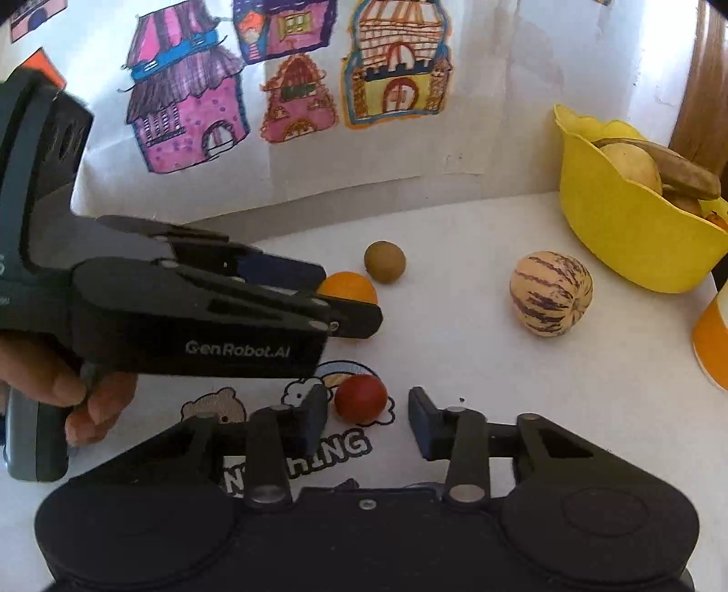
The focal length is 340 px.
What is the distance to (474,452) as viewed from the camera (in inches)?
2.80

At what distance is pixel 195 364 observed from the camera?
0.286 ft

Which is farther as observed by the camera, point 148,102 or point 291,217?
point 291,217

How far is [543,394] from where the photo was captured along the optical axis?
172 millimetres

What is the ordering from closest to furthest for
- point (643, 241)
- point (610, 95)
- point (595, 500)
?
point (595, 500) < point (643, 241) < point (610, 95)

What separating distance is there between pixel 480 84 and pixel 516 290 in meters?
0.165

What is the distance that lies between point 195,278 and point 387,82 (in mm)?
178

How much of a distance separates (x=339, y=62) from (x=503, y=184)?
197mm

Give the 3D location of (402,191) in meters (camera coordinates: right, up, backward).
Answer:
(0.028, 0.101, -0.266)

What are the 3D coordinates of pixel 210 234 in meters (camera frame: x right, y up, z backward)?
(-0.090, 0.045, -0.176)

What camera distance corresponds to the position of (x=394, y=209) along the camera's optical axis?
27.6 centimetres

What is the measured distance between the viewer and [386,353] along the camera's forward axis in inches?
7.49

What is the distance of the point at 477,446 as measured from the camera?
74 millimetres

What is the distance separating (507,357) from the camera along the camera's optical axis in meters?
0.188

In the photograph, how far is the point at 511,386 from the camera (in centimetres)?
17.5

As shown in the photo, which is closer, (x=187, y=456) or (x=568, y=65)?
(x=187, y=456)

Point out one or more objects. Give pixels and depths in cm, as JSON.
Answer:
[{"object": "orange", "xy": [348, 286], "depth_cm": 18.5}, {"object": "small red fruit", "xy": [361, 397], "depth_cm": 15.3}]

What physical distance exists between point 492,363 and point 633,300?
155mm
